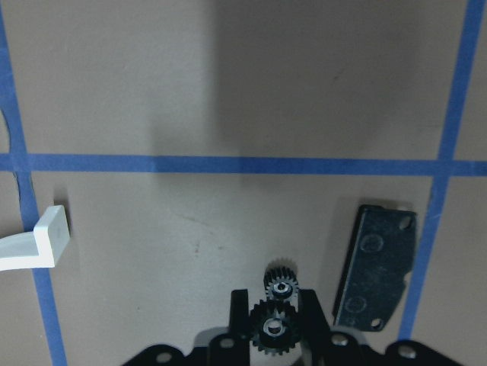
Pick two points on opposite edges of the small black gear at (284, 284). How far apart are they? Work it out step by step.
Physical span ≈ 2.1 cm
Edges: (264, 284), (297, 284)
Span in pixels = 297 - 264 = 33 px
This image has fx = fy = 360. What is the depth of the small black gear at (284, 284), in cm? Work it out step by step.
Depth = focal length × physical span / span in pixels = 360 × 2.1 / 33 = 22.9 cm
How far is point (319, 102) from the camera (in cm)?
19.5
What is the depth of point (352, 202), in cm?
22.1
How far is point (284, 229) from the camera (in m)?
0.22
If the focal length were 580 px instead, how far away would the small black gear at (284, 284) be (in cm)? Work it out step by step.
Depth = focal length × physical span / span in pixels = 580 × 2.1 / 33 = 36.9 cm
